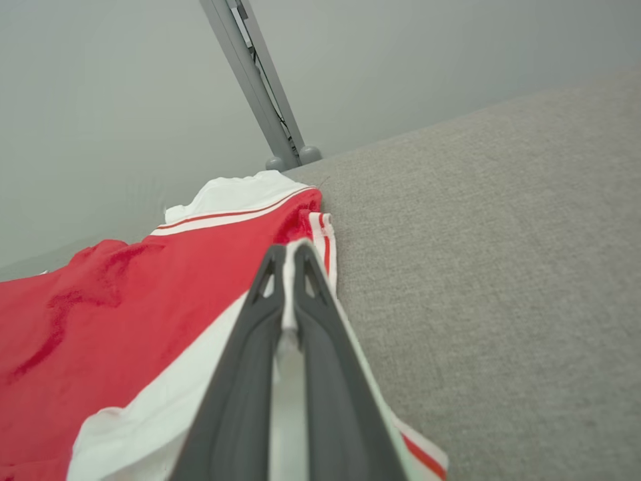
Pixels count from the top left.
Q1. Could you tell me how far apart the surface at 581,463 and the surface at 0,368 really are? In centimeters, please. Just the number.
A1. 34.2

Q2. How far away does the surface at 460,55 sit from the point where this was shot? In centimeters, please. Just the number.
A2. 50.9

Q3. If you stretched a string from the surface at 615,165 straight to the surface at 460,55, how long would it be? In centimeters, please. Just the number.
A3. 39.9

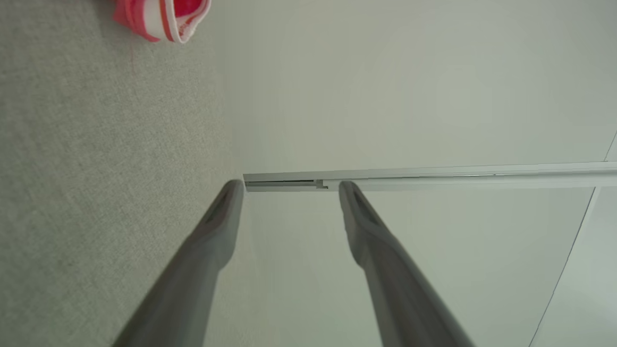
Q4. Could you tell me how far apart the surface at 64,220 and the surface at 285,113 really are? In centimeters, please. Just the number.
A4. 60.0

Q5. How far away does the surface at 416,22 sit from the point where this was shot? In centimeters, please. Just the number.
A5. 57.6

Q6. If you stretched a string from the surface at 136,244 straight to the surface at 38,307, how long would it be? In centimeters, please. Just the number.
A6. 6.6

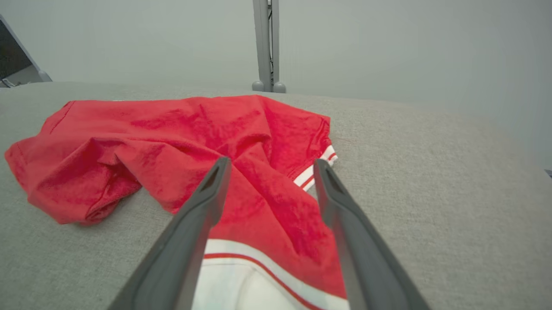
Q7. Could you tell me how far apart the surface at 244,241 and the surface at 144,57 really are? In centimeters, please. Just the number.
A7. 80.6

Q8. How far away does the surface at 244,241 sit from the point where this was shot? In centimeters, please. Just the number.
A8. 15.4

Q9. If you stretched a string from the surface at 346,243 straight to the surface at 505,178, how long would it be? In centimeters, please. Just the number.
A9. 28.1

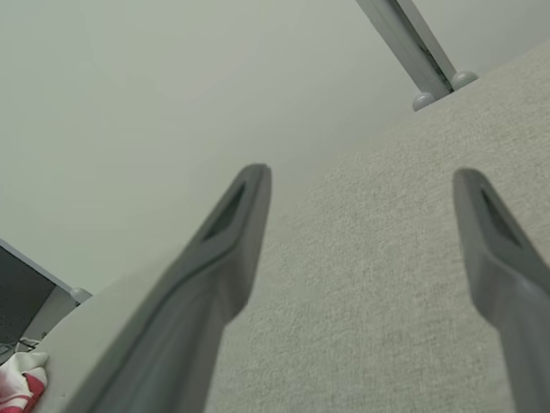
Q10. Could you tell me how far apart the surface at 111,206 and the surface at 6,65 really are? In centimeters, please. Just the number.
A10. 32.6

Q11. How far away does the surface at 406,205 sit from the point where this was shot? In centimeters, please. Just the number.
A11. 30.8

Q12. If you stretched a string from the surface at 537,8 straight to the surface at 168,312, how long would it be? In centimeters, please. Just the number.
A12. 67.8

